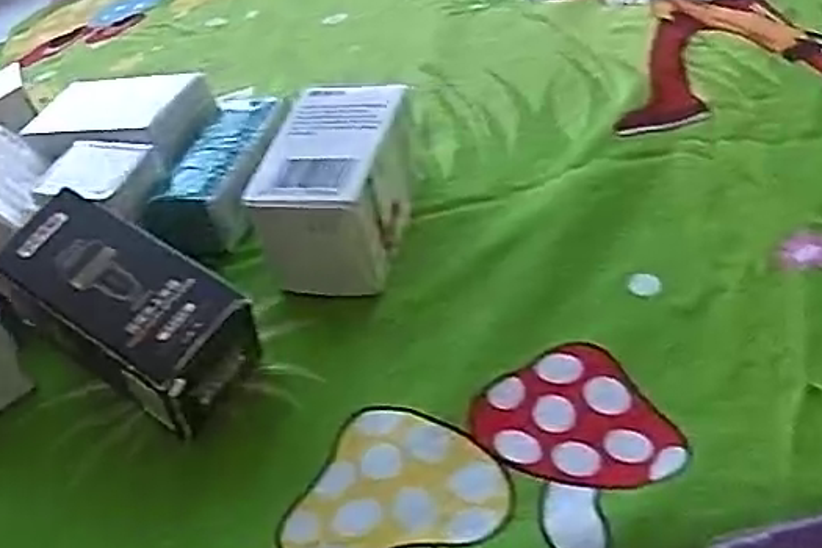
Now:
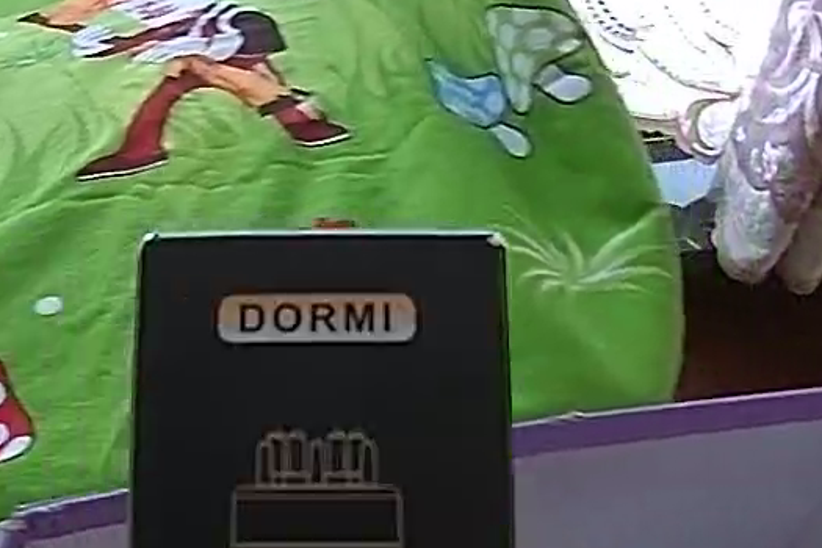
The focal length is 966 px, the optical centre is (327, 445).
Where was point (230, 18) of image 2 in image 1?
out of view
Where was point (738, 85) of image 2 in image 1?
out of view
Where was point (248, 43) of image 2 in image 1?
out of view
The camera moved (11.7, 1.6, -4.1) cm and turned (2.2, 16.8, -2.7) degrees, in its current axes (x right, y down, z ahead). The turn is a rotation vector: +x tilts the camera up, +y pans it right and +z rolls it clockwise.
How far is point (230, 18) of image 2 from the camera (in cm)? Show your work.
Same point in image 1: out of view, so can't triangulate
Depth ≈ 48.9 cm
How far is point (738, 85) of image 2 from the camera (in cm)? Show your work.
Same point in image 1: out of view, so can't triangulate
Depth ≈ 104.4 cm
